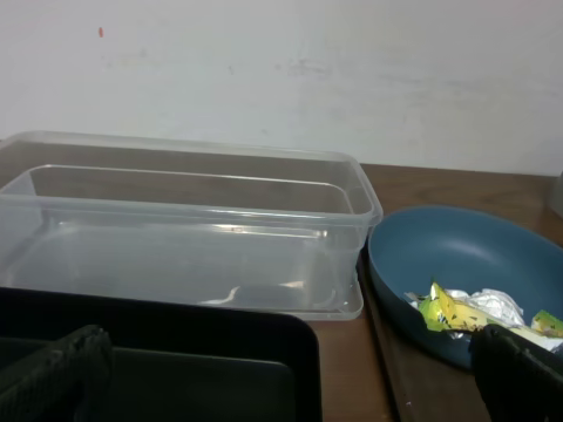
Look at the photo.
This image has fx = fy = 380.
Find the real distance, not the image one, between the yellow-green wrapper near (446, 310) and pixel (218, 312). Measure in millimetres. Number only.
158
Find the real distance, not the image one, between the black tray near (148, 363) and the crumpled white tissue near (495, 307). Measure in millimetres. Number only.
269
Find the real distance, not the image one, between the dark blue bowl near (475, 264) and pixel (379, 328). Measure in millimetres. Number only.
155
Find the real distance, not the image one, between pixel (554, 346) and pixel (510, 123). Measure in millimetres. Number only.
476
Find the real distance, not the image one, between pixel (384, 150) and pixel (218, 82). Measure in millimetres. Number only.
282
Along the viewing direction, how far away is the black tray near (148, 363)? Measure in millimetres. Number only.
274
